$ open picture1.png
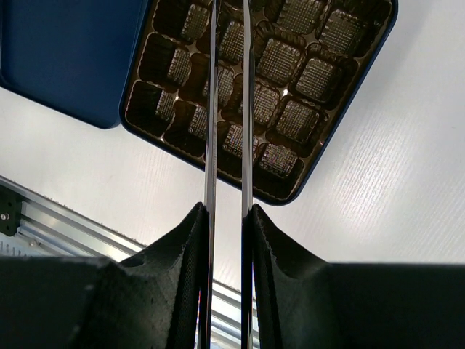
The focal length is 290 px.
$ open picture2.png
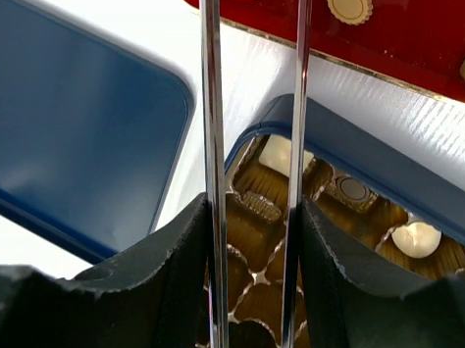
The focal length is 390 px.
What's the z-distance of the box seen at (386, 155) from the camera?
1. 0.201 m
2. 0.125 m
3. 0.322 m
1.

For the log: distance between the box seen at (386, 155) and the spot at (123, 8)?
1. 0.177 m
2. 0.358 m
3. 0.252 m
1.

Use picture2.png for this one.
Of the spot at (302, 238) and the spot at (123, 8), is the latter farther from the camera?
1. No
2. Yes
2.

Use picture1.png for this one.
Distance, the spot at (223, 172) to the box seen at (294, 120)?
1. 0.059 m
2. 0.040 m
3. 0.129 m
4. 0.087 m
4.

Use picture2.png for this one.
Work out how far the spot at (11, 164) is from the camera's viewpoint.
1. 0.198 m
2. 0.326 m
2.

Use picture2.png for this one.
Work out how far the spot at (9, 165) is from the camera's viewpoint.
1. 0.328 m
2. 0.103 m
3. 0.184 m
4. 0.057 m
1.

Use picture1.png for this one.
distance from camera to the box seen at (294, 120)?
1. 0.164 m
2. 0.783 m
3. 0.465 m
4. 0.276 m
4.

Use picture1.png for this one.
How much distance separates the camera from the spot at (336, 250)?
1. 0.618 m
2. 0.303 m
2.

